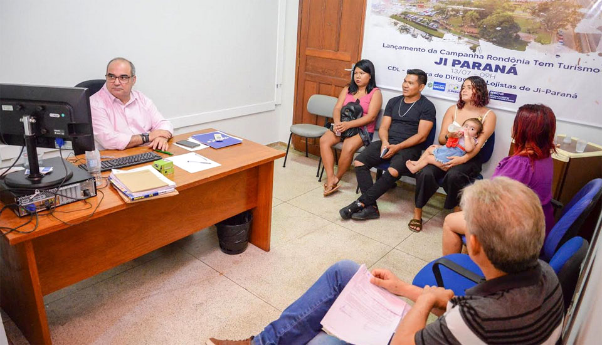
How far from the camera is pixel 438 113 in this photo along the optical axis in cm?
376

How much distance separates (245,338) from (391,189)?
8.12ft

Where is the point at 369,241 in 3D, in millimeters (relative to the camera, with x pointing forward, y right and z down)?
(3023, 517, 521)

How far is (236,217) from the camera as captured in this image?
8.94 feet

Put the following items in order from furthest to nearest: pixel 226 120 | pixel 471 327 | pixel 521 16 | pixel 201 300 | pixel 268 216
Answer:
pixel 226 120 → pixel 521 16 → pixel 268 216 → pixel 201 300 → pixel 471 327

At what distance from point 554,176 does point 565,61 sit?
0.94 meters

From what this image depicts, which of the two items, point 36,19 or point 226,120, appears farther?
point 226,120

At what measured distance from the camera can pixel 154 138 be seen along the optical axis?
2.52m

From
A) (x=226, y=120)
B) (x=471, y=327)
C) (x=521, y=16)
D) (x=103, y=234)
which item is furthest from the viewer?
(x=226, y=120)

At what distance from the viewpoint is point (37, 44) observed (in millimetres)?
2752

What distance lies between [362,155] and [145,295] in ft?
6.93

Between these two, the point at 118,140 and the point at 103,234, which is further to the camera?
the point at 118,140

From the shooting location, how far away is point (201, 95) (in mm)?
3953

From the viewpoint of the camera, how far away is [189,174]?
212cm

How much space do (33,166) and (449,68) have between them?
3.24m

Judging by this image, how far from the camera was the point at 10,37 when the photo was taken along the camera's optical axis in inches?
103

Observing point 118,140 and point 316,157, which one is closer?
point 118,140

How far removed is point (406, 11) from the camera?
12.2 feet

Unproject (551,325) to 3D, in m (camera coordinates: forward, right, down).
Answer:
(1.06, 0.66, 0.40)

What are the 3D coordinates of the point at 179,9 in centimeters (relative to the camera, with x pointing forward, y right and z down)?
(354, -107, -143)

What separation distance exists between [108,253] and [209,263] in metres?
0.76

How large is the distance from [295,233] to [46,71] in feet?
6.95

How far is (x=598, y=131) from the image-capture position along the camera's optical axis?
3.07 m
